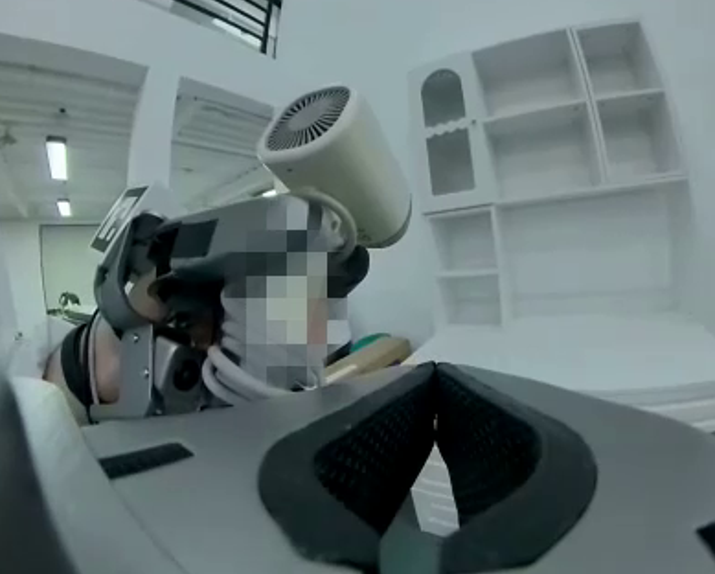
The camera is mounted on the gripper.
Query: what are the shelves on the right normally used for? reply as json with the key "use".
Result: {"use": "storing or displaying things"}
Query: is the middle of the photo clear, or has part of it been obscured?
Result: part of it is pixelated
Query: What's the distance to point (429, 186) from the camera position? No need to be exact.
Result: About 1.02 m.
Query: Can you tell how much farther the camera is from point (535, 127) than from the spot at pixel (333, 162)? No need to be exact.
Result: By about 0.72 m.
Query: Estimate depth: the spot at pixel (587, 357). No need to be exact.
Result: It's about 0.65 m away.
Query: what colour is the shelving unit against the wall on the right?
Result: white
